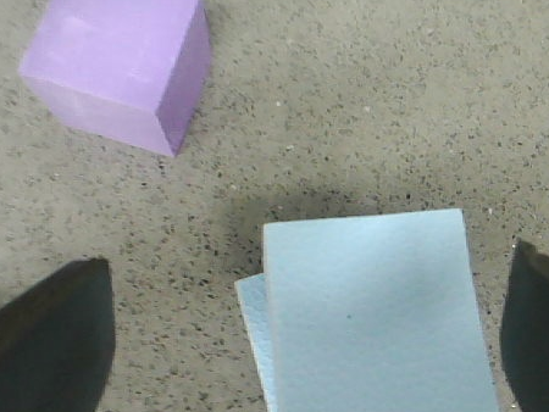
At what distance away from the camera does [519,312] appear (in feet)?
0.326

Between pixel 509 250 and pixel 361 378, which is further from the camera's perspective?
pixel 509 250

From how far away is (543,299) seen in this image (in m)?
0.092

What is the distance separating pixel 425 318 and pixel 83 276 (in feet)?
0.367

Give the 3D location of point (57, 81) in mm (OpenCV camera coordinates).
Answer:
(-89, -51, 249)

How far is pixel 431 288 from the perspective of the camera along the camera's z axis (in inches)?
7.07

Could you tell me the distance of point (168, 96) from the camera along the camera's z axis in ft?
0.847

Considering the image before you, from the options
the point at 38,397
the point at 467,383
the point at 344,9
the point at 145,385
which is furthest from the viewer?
the point at 344,9

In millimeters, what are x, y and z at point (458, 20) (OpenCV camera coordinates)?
(104, -105, 329)

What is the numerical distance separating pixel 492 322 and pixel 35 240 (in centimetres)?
22.1

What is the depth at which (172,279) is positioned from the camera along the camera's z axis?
291mm

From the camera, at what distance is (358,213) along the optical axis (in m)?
0.301

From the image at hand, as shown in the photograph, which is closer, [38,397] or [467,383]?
[38,397]

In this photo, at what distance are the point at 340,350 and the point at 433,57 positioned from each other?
0.670ft

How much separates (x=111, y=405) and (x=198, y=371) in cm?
3.9

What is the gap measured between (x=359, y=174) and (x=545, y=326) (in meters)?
0.217

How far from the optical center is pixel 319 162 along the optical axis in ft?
1.006

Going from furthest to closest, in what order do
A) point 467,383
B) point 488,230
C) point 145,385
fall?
point 488,230
point 145,385
point 467,383

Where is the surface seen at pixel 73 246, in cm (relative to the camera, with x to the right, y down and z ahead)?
(-9.5, 1.9, 29.3)

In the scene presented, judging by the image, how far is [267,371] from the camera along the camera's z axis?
8.81 inches

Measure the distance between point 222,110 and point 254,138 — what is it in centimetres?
2.3

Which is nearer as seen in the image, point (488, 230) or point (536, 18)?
point (488, 230)

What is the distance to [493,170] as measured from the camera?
30.8 centimetres
